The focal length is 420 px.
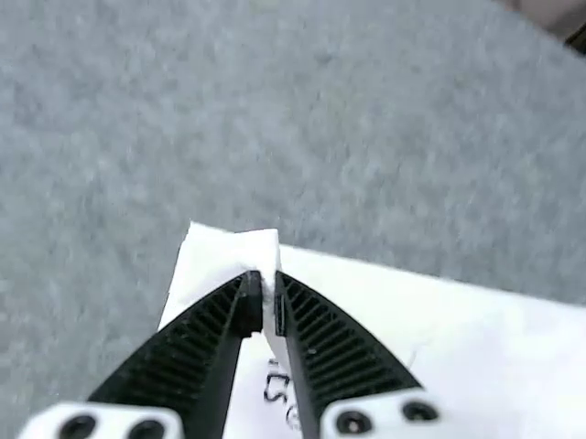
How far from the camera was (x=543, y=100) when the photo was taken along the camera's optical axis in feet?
0.958

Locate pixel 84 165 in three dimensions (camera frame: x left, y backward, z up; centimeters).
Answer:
(12.2, -25.8, 2.9)

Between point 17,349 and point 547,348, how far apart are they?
0.280m

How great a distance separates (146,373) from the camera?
87 millimetres

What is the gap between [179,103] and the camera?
28.4 cm

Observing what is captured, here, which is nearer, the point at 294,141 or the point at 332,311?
the point at 332,311

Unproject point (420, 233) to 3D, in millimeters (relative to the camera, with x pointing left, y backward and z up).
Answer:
(-83, -250, -12)

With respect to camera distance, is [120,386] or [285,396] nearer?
[120,386]

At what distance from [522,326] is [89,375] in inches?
9.16

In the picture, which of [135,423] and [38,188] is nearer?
[135,423]

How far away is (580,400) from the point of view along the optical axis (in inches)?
8.60

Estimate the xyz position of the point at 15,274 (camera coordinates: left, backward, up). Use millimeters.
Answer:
(145, -227, -33)

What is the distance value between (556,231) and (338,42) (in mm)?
195

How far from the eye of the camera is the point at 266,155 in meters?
0.272

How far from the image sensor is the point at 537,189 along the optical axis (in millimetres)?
267

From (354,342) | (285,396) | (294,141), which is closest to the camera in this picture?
(354,342)

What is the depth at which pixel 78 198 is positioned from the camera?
246 mm

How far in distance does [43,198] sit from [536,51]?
352mm

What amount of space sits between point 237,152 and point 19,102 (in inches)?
5.76

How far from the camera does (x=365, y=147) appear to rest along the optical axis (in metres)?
0.277

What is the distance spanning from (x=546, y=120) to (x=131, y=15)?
0.301m

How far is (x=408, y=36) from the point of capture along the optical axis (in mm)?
312

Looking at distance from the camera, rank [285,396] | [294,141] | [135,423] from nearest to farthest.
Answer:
[135,423]
[285,396]
[294,141]
